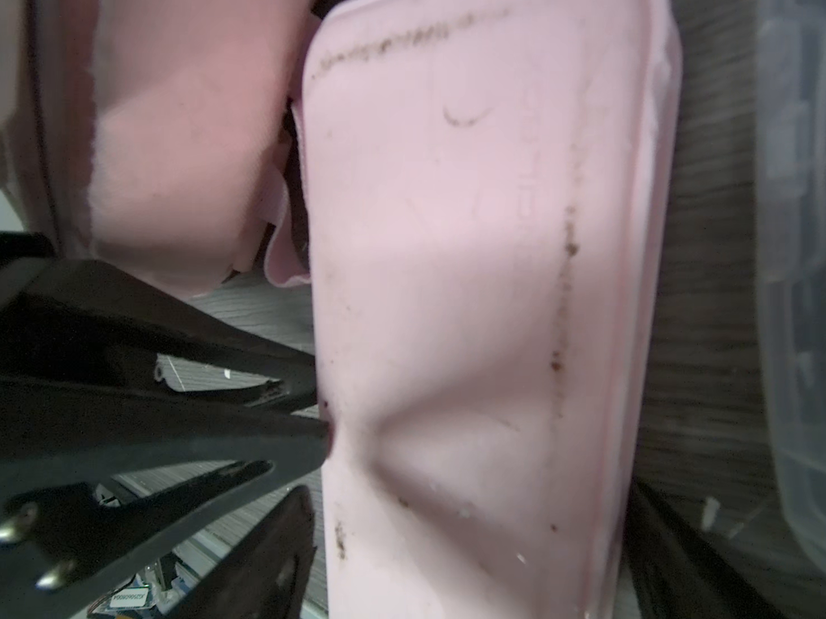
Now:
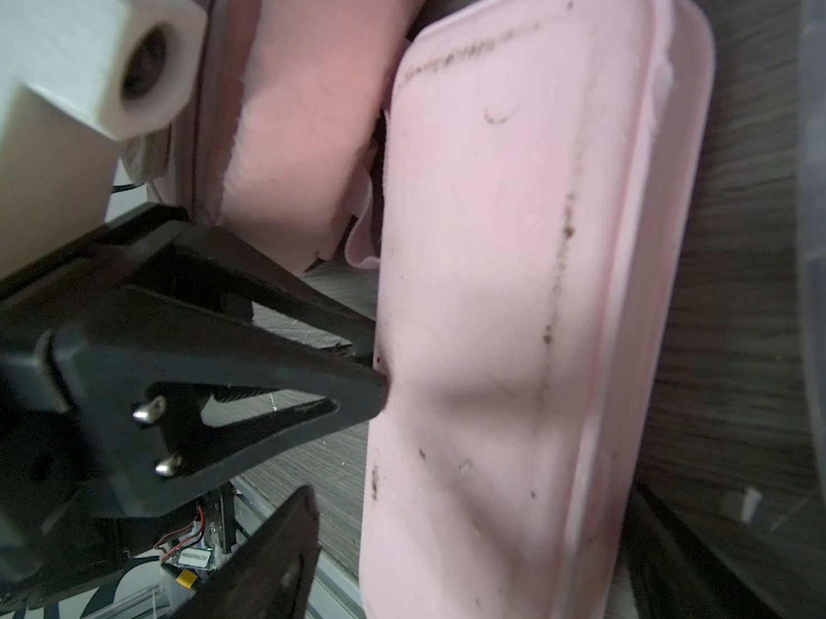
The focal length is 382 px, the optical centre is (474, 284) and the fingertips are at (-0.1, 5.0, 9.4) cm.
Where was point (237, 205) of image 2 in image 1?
[111, 227]
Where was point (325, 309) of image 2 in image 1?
[246, 350]
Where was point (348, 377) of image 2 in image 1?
[283, 435]
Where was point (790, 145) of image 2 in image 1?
[741, 150]
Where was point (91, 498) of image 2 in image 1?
out of view
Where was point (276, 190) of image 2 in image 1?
[161, 205]
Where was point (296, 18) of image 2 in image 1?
out of view
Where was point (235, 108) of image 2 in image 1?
[87, 107]
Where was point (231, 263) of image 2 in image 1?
[113, 310]
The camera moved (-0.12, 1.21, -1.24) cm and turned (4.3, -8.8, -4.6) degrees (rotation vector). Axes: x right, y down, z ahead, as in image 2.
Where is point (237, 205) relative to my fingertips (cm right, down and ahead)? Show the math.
Match in image 1: (111, 227)
Lens distortion: small, but non-square pixels can throw off triangulation
Estimated depth ~ 13.7 cm
Right of the camera = (x - centre x) * depth / focal length = (237 - 474) * 13.7 / 382 = -8.5 cm
Down from the camera = (y - centre y) * depth / focal length = (205 - 284) * 13.7 / 382 = -2.8 cm
From the fingertips = (right, down, depth) - fingertips = (-8.5, -2.8, 13.7) - (-0.1, 5.0, 9.4) = (-8.4, -7.8, 4.3) cm
If I closed now, would that point be between the fingertips? no
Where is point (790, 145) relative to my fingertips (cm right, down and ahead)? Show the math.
Match in image 1: (741, 150)
Lens distortion: small
Corrected for the turn = (741, 150) rotated by (-4.3, 8.8, 4.6) degrees = (842, 192)
Shift in x = 842 - 790 = 52 px
Pixels from centre = 842 - 474 = 368 px
Depth = (focal length * move right - pixels from centre * move ahead) / shift = (382 * (-0.12) - 368 * (-1.24)) / 52 = (-45.84 - (-456.32)) / 52 = 410.48 / 52 = 7.9 cm
Right of the camera ~ 6.6 cm
Down from the camera ~ -2.7 cm
From the fingertips = (right, down, depth) - fingertips = (6.6, -2.7, 7.9) - (-0.1, 5.0, 9.4) = (6.7, -7.7, -1.5) cm
If I closed now, would that point be between the fingertips? no
